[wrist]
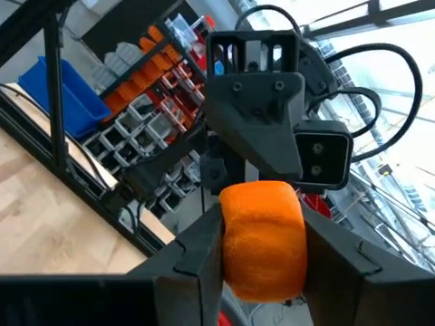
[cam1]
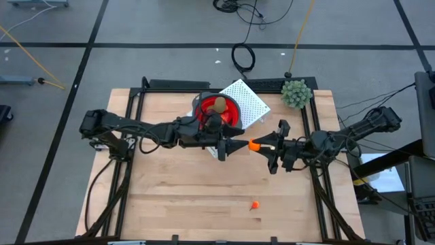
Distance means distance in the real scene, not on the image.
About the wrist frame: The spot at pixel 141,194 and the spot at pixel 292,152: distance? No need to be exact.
2 feet.
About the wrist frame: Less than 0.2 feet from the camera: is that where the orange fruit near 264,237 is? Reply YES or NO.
NO.
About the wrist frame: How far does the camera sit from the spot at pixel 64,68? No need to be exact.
8 feet.
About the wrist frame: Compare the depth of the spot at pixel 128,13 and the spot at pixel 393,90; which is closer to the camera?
The spot at pixel 393,90.
